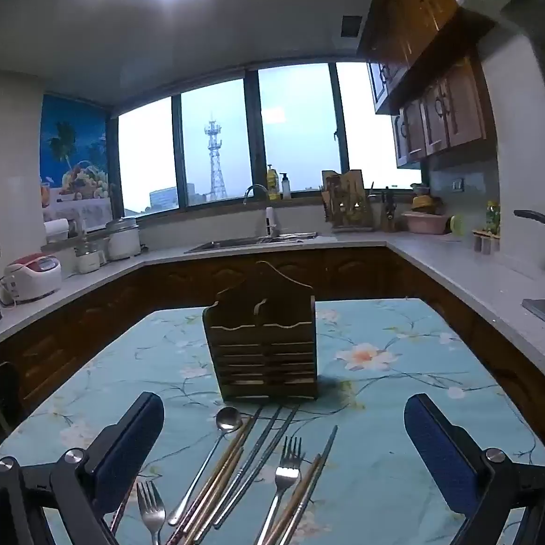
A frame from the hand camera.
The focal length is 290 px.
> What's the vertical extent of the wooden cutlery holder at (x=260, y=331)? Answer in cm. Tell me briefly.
The wooden cutlery holder at (x=260, y=331) stands 15.6cm high.
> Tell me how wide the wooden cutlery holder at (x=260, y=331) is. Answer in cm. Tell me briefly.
In reality, the wooden cutlery holder at (x=260, y=331) is 14.4cm wide.
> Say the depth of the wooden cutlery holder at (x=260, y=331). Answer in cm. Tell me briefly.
Along the camera's viewing axis, the wooden cutlery holder at (x=260, y=331) is 36.6cm out.
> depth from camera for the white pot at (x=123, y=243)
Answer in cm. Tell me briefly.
Measured from the camera, the white pot at (x=123, y=243) is 182.4cm away.
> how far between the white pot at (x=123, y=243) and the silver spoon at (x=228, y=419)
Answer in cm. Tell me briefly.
As the crow flies, the white pot at (x=123, y=243) to the silver spoon at (x=228, y=419) is 193.3cm.
